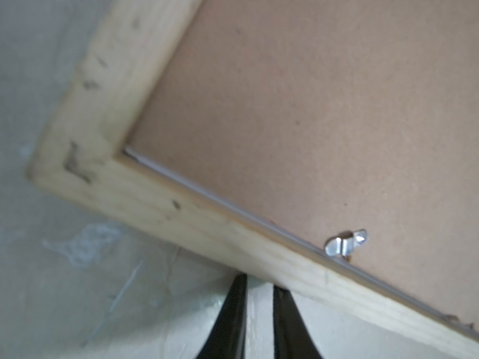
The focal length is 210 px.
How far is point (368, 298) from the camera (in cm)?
9.9
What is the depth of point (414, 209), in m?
0.110
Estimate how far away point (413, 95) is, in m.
0.094
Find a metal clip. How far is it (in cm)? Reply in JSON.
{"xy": [346, 243], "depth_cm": 10.0}
